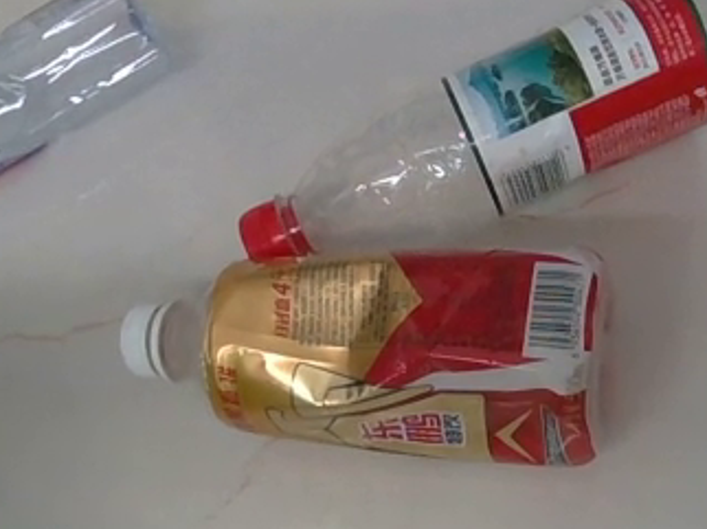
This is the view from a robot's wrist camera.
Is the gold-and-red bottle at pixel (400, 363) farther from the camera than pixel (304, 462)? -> No.
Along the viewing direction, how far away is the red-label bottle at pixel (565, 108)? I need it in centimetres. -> 31.5cm.
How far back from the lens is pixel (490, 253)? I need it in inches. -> 11.3in.
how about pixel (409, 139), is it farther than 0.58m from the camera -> No.
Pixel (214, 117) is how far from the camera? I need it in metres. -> 0.449m.
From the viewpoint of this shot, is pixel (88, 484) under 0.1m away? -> No.
